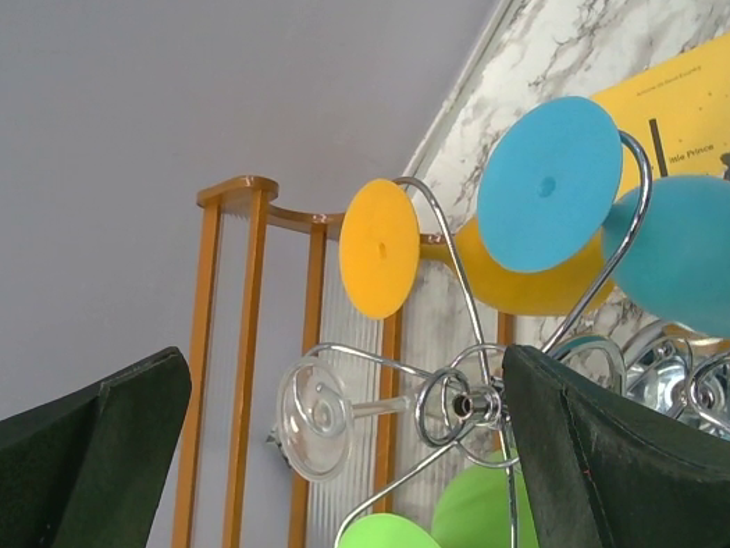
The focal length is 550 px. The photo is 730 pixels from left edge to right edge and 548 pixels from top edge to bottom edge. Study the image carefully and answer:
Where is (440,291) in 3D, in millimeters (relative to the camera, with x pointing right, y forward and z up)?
(95, 691, -22)

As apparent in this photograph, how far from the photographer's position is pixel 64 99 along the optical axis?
0.510 m

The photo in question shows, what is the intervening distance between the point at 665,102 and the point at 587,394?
50.7 cm

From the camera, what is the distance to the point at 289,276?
0.738 metres

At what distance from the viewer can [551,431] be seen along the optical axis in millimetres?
111

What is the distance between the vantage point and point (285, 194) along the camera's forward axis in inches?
27.41

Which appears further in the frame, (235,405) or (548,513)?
(235,405)

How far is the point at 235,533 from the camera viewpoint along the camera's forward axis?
0.436m

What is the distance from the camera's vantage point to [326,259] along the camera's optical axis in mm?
632

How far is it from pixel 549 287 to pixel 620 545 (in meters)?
0.272

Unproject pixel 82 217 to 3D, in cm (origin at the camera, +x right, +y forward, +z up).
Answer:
(-29.7, 57.6, 5.9)

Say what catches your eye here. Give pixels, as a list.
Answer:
- wine glass rack (456,402)

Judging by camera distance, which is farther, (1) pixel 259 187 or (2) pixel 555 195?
(1) pixel 259 187

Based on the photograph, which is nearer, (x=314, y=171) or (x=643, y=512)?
(x=643, y=512)

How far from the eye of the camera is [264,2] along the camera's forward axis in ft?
1.832

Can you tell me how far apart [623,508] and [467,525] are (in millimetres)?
241

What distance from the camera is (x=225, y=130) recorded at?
2.000 ft

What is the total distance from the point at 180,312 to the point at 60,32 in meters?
0.345
